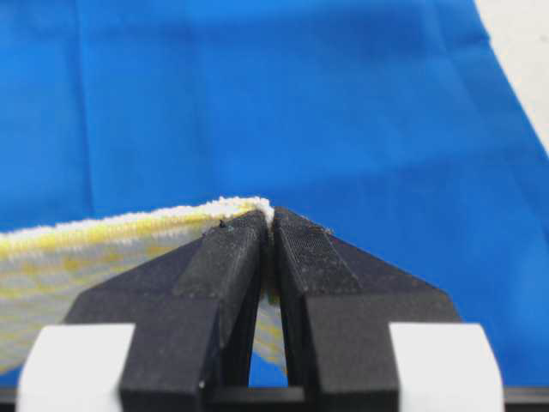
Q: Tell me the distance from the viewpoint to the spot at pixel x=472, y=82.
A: Approximately 39.0 centimeters.
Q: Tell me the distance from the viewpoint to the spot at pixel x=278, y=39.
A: Approximately 40.3 centimeters.
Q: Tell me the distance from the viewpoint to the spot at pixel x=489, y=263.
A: Approximately 32.6 centimeters.
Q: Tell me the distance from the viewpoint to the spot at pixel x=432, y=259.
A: Approximately 32.6 centimeters.
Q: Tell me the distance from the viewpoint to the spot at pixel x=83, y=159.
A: Approximately 35.1 centimeters.
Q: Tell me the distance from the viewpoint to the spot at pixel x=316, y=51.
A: Approximately 39.9 centimeters.
